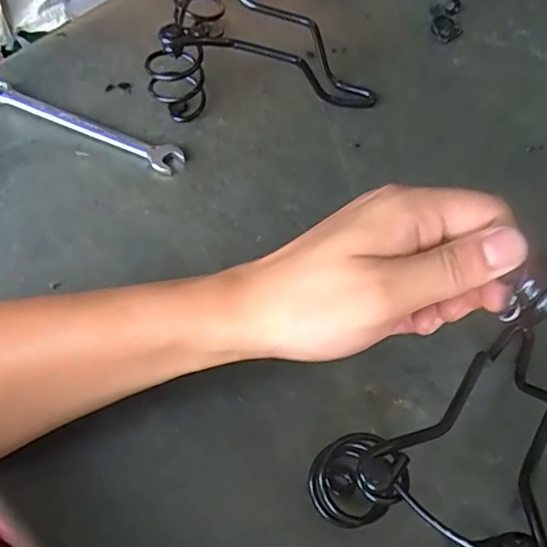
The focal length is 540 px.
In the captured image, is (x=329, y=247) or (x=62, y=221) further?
(x=62, y=221)

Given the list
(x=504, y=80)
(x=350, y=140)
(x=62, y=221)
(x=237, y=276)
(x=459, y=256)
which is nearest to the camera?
(x=459, y=256)

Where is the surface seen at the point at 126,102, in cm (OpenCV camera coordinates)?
(-12.2, -14.2, 45.5)

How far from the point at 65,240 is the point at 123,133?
0.108 m

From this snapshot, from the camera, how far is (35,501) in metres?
0.287

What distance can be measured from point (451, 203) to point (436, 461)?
0.167 metres

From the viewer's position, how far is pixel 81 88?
0.453m

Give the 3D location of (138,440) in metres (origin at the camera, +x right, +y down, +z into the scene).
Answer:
(-0.079, 0.098, 0.311)

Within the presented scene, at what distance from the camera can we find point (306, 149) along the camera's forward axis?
435 mm

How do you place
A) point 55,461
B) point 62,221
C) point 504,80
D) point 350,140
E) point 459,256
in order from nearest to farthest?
1. point 459,256
2. point 55,461
3. point 62,221
4. point 350,140
5. point 504,80

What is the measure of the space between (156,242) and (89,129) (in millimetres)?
118

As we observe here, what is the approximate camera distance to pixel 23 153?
418 millimetres

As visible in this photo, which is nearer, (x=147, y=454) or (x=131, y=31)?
(x=147, y=454)

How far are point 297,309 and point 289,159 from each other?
229mm

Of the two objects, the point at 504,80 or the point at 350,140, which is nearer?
the point at 350,140

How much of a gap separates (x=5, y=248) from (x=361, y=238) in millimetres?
271

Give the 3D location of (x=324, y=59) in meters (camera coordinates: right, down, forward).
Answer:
(0.044, -0.182, 0.469)

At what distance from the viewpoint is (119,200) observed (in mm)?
400

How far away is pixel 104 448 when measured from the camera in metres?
0.306

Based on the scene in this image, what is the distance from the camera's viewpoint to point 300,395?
0.331 metres

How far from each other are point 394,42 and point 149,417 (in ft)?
1.303

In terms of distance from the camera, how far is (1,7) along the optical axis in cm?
127.4

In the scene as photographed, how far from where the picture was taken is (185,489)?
0.994ft
